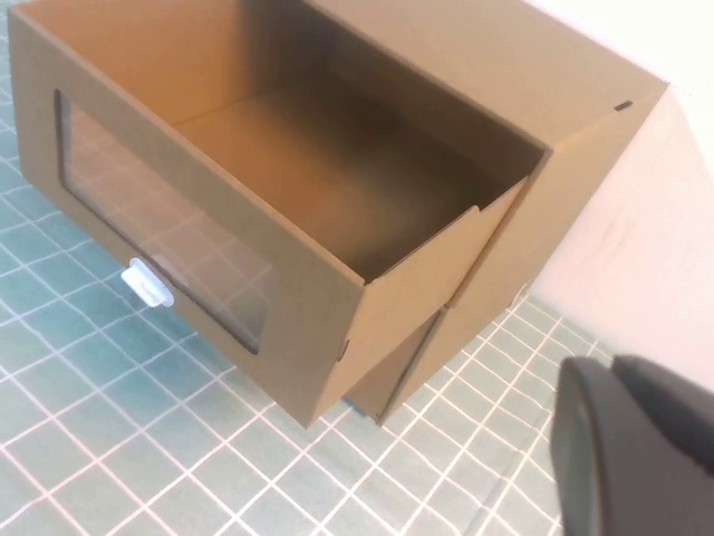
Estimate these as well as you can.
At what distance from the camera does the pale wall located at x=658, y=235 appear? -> around 727 mm
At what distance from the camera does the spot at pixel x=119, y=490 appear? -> around 462 mm
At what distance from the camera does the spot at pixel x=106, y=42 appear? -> around 447 mm
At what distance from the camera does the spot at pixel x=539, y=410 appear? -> around 681 mm
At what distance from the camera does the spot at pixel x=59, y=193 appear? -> around 451 mm
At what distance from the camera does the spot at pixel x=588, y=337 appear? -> around 816 mm
